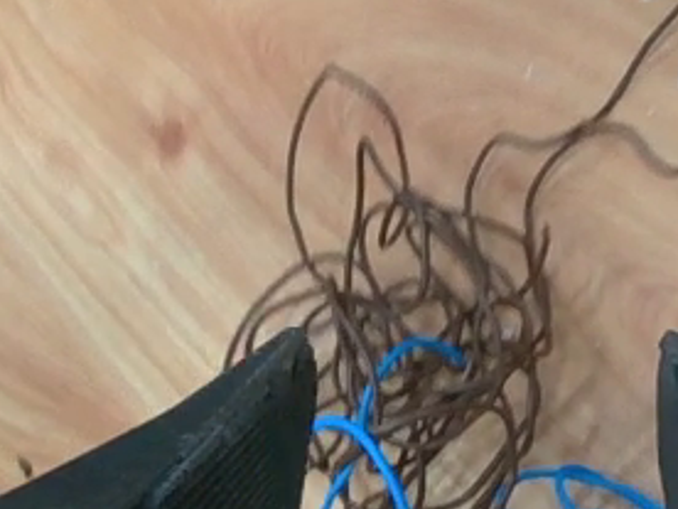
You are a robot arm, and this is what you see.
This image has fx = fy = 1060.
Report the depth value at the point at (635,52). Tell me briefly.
Relative to the camera, the point at (635,52) sits at a depth of 27.7 cm.
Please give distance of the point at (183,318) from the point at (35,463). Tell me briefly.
Measured in 3D, the distance from the point at (183,318) to the point at (35,463) is 6.3 cm.
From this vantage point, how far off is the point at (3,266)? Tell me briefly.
In camera coordinates, the point at (3,266) has a depth of 37.8 cm.
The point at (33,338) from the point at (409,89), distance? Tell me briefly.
Between the point at (33,338) and the point at (409,89), the distance is 14.6 cm.
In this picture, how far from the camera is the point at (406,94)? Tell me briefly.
The camera sees the point at (406,94) at a depth of 31.3 cm.
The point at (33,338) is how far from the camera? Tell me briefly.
The range from the camera to the point at (33,338) is 36.0 cm.
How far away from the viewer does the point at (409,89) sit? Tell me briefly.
The depth of the point at (409,89) is 31.4 cm.
